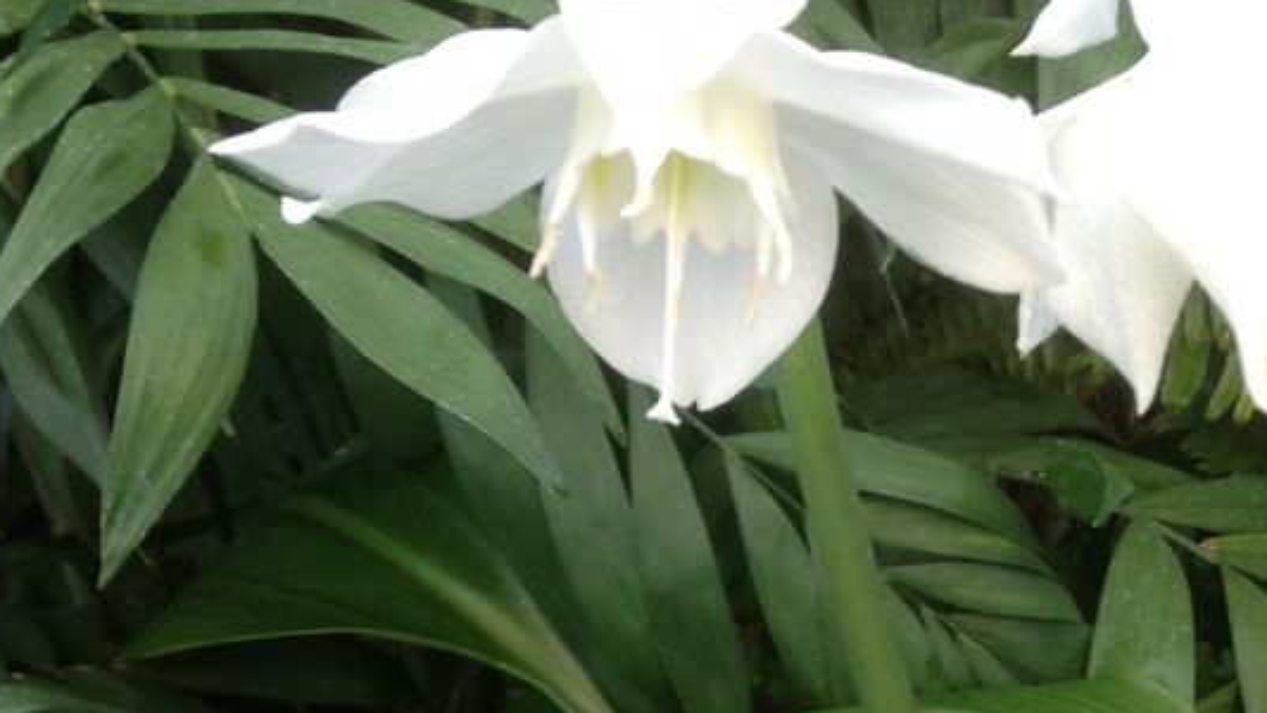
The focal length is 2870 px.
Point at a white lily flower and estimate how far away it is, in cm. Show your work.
Pixel: (683, 155)
Endpoints: (222, 143), (1047, 188)
Size in the image = √((1047 − 222)² + (188 − 143)²) = 826 px
Actual size ≈ 15.1 cm
Depth = focal length × actual size / size in the image = 2870 × 15.1 / 826 = 52.5 cm
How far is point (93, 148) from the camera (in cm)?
77.6
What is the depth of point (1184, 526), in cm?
106.7
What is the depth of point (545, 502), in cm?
93.5
